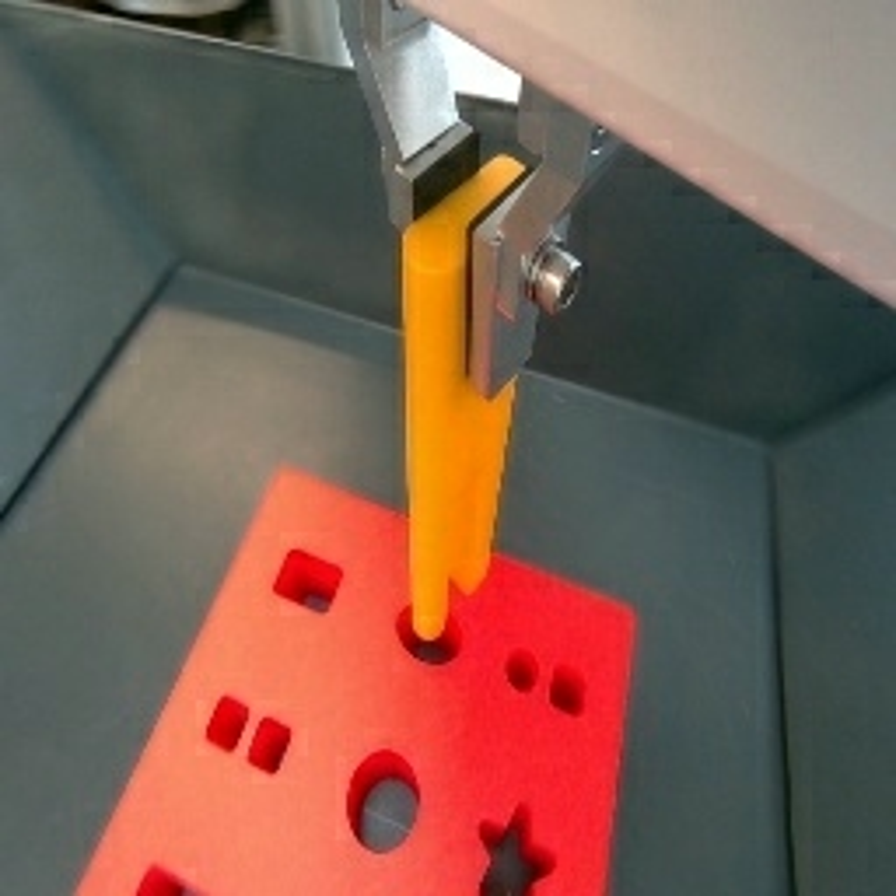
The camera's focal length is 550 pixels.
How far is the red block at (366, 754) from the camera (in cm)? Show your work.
Physical size ≈ 22.8 cm
Edges: (178, 679), (607, 852)
Size in pixels = √((607 − 178)² + (852 − 679)²) = 463 px
Depth = focal length × physical size / size in pixels = 550 × 22.8 / 463 = 27.1 cm
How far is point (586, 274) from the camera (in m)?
0.408
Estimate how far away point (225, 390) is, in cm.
44.5
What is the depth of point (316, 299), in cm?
48.8
